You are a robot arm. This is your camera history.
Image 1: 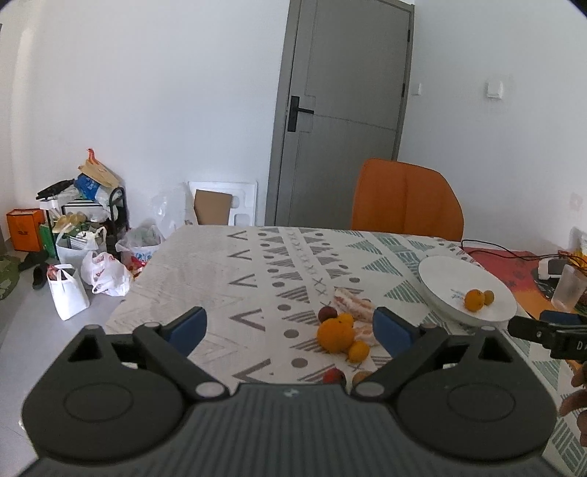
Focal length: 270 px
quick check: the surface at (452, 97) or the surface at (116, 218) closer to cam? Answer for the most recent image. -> the surface at (452, 97)
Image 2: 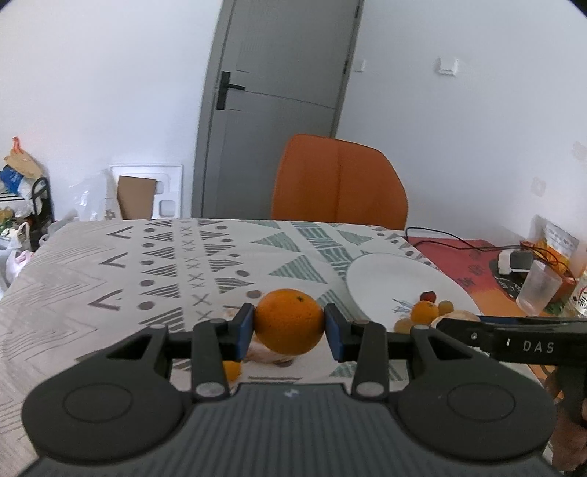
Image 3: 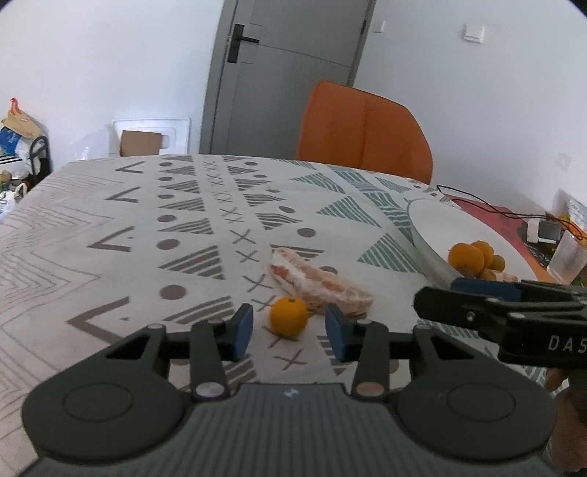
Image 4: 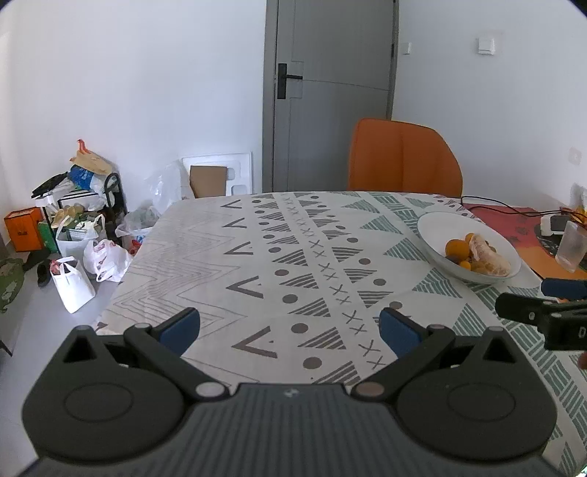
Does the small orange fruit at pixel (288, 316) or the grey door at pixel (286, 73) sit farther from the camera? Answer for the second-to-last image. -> the grey door
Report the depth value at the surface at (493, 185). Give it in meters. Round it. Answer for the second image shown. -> 0.8 m
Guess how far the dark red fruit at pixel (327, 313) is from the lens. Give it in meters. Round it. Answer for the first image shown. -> 0.3 m
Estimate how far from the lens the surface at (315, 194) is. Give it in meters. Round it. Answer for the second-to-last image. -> 0.3 m
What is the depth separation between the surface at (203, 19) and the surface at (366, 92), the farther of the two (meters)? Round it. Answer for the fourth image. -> 0.4 m
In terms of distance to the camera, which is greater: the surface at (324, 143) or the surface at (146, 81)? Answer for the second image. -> the surface at (146, 81)
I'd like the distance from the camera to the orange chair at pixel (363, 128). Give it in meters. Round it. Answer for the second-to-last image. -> 0.7 m
